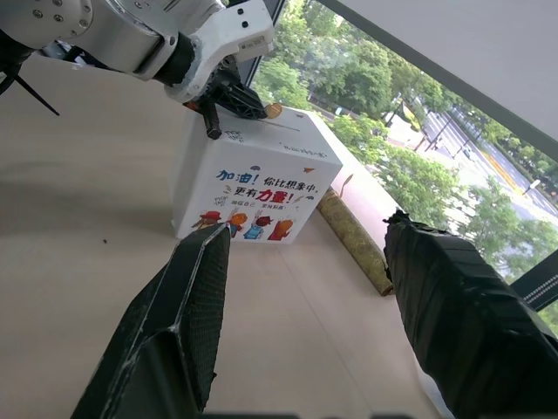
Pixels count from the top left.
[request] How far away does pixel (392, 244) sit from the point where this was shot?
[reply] roughly 9.8 centimeters
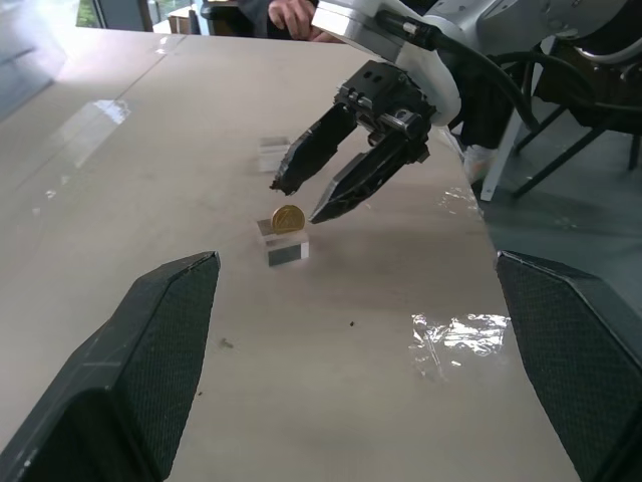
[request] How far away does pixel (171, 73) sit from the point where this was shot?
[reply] roughly 51.4 centimeters
